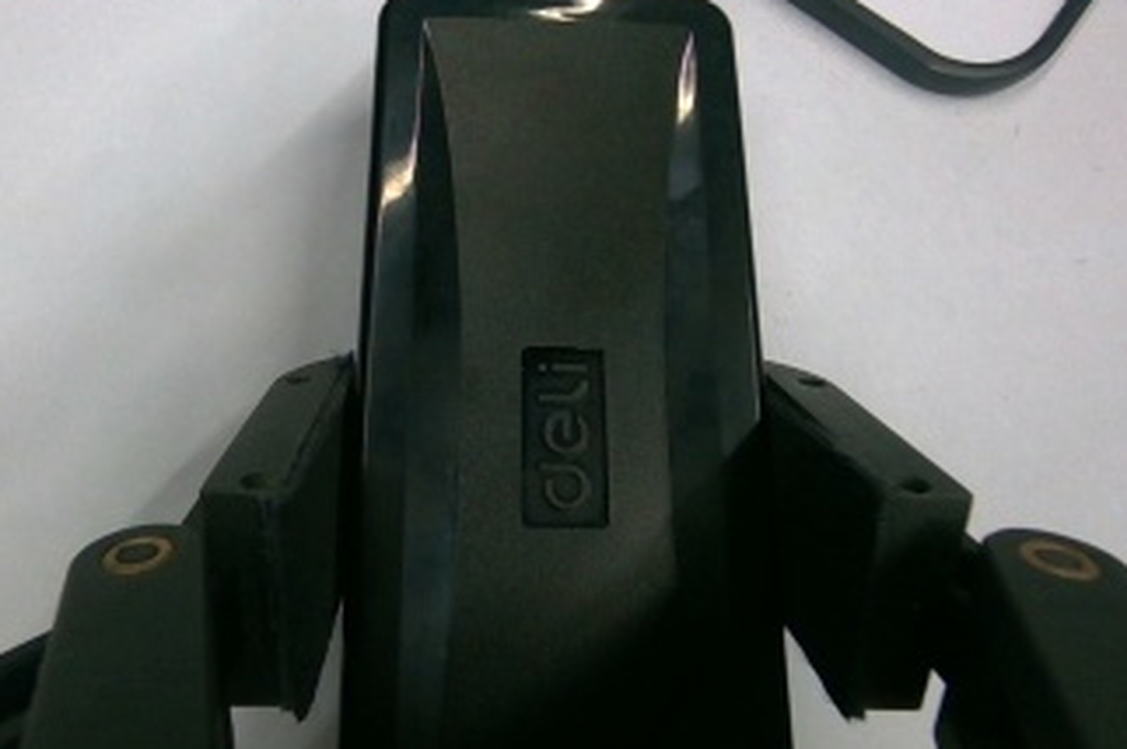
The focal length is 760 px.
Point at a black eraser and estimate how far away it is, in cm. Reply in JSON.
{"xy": [561, 407], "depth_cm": 8.1}
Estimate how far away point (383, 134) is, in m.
0.090
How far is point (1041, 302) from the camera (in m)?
0.129
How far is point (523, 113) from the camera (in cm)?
8.9
